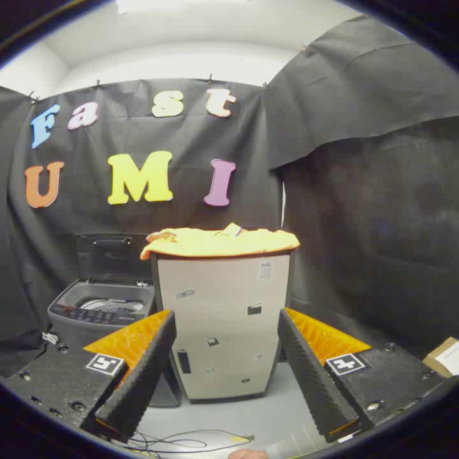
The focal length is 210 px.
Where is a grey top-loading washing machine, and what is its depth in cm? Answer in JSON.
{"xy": [100, 312], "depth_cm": 51.9}
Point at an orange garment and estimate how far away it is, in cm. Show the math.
Pixel: (219, 243)
Opposite edges: (144, 246), (295, 236)
Size in the image = √((295 - 144)² + (246 - 236)²) = 151 px
True size ≈ 39.4 cm
Depth = focal length · true size / size in the image = 210 · 39.4 / 151 = 54.8 cm
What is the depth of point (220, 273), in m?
0.514
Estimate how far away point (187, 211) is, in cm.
109.3
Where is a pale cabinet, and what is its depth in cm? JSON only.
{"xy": [224, 325], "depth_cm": 54.7}
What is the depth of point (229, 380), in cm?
61.4
